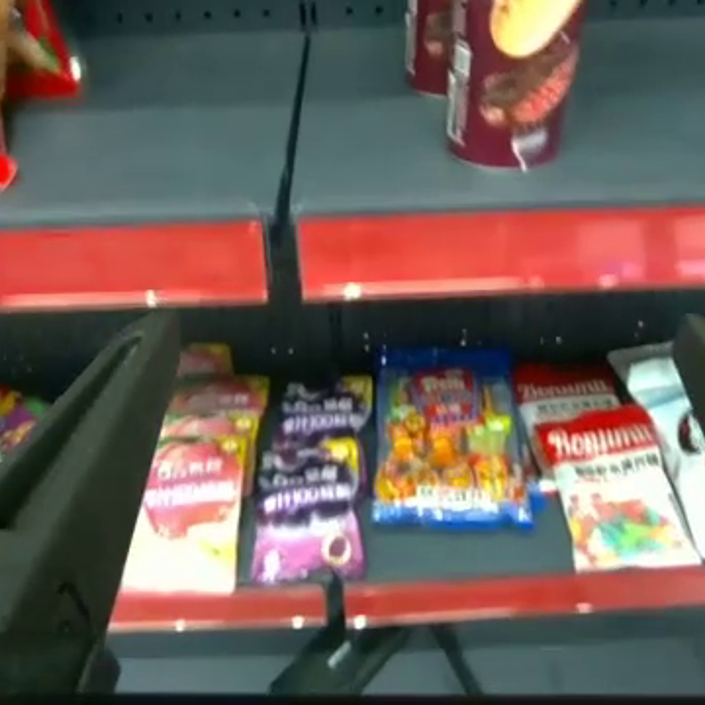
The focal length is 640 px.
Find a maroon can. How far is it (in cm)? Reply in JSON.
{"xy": [516, 36], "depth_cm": 30.6}
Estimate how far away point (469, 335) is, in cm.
79.9
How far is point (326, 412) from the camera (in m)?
0.746
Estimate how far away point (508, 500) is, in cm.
64.3
